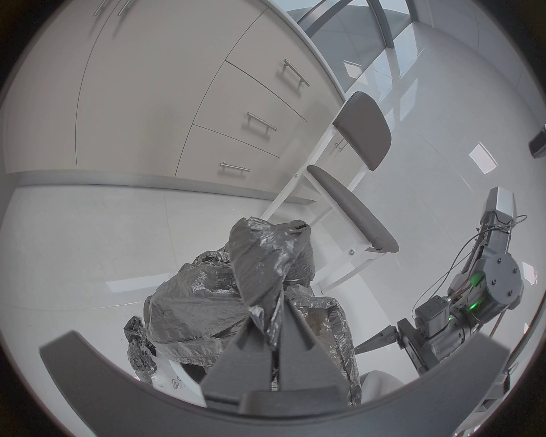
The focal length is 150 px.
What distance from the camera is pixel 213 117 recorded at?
1.337 feet

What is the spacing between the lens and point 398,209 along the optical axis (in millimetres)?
951

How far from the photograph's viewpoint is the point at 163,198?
533 mm

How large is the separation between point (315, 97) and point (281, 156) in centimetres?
32.7

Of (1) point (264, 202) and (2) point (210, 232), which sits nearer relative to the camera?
(2) point (210, 232)

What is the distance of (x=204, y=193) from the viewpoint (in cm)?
71.4

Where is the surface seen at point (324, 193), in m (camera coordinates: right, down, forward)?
(0.161, -0.079, 0.440)

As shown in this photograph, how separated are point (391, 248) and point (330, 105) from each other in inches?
26.71

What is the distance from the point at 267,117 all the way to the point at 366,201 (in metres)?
1.050

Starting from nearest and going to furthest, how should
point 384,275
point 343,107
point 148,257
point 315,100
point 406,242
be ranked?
point 148,257, point 343,107, point 315,100, point 406,242, point 384,275

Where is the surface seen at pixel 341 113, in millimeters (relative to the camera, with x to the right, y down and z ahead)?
(236, -367, 413)

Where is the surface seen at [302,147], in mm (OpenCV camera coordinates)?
(159, -387, 741)

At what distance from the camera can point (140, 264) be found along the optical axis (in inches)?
13.07

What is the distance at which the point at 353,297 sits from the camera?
883mm

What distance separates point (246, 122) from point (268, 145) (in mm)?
162

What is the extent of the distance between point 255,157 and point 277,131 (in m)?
0.153

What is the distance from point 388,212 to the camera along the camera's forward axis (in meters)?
1.002

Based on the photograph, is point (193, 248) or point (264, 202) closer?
point (193, 248)

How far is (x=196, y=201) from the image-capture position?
0.644 metres

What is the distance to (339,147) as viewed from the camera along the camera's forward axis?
89.2 cm

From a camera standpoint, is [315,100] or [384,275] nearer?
[315,100]

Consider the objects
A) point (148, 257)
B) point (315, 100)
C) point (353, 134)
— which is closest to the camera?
point (148, 257)

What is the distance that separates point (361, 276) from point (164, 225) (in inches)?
57.23
